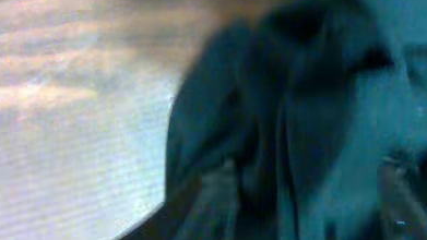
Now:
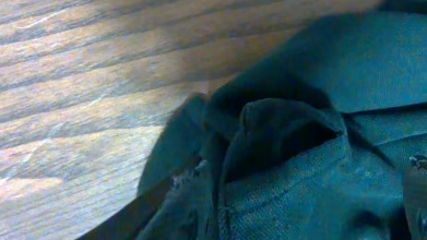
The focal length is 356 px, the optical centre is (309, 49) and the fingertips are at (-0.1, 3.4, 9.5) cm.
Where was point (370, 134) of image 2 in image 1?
[418, 67]
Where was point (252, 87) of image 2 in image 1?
[312, 9]
